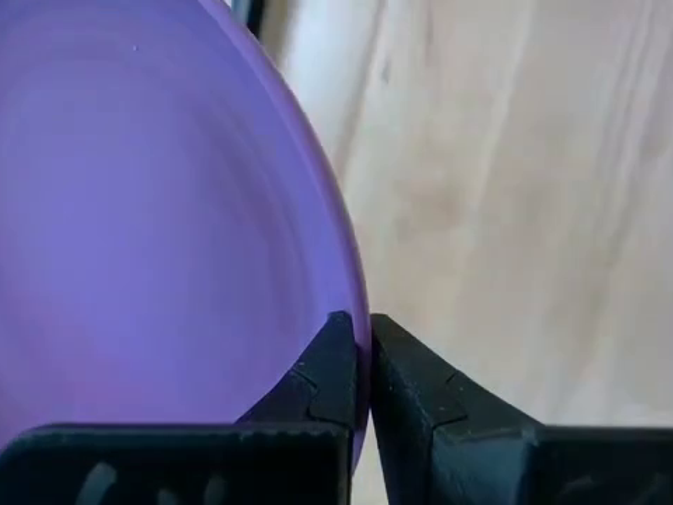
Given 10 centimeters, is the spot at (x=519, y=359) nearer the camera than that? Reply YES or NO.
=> NO
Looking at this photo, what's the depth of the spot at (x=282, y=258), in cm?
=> 12
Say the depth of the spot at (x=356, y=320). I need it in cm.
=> 9
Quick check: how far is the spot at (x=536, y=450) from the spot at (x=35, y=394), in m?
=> 0.20
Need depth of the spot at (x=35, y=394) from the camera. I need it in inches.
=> 7
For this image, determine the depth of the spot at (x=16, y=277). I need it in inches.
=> 7
